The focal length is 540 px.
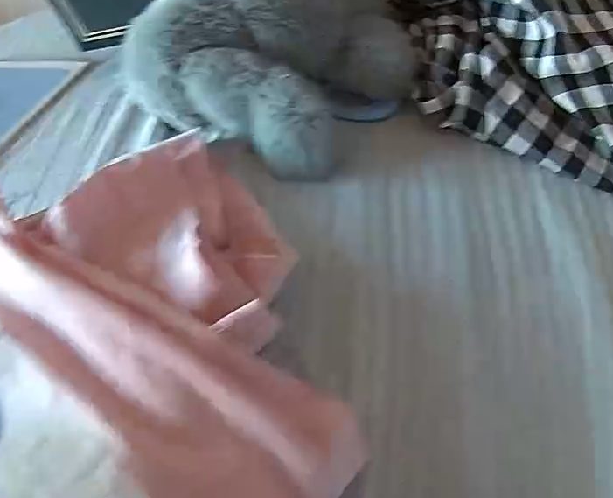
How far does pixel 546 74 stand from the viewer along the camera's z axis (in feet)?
0.756

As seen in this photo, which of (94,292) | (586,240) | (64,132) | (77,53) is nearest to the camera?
(94,292)

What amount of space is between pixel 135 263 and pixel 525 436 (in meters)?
0.164

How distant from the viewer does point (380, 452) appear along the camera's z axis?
0.171 meters

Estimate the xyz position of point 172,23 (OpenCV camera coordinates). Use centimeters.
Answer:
(-5.8, -11.6, 25.0)

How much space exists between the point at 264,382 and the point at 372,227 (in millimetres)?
93

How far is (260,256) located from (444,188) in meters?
0.094

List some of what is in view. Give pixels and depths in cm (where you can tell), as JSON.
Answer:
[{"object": "black-and-white checked garment", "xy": [581, 28]}, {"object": "pink garment", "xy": [127, 326], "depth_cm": 17.8}]

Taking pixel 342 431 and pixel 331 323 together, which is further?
pixel 331 323

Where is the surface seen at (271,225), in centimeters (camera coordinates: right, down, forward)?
(-1.5, -1.0, 23.8)

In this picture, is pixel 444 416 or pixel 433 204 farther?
pixel 433 204

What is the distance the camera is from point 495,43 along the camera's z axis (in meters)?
0.245

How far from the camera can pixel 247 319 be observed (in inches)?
7.03

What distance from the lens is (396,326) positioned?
201 mm

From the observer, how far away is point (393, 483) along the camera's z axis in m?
0.164

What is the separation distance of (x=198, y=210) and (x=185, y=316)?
6.8 cm

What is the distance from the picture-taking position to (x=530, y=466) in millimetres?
160

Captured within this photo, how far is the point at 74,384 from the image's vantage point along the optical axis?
0.568 feet
